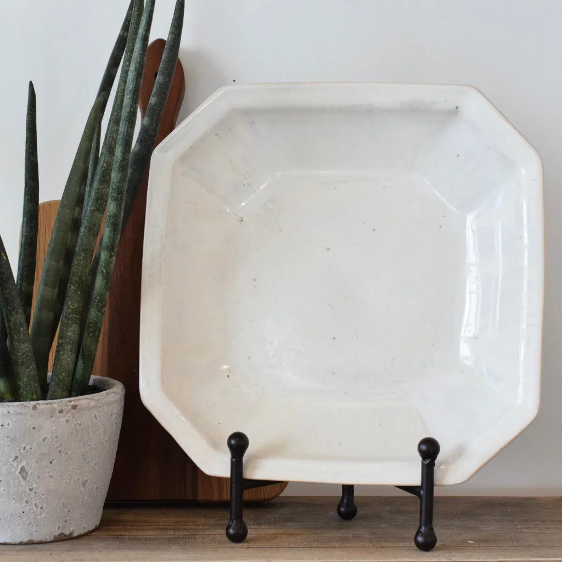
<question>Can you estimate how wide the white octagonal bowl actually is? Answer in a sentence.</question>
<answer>The physical width of the white octagonal bowl comes out to 0.311m.</answer>
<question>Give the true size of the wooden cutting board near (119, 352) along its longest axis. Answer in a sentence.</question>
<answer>The actual length of the wooden cutting board near (119, 352) is close to 0.357m.</answer>
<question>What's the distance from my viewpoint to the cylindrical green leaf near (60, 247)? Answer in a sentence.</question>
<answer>The cylindrical green leaf near (60, 247) sits 0.580m from the camera.</answer>
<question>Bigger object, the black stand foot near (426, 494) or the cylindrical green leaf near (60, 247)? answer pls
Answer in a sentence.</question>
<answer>Of the black stand foot near (426, 494) and the cylindrical green leaf near (60, 247), the one you would call bigger is the cylindrical green leaf.</answer>
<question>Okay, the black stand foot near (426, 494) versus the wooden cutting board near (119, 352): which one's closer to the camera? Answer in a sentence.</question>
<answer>Out of the black stand foot near (426, 494) and the wooden cutting board near (119, 352), closest to the camera is the black stand foot.</answer>
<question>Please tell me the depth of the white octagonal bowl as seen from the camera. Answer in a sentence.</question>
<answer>The distance from the camera to the white octagonal bowl is 0.636m.</answer>
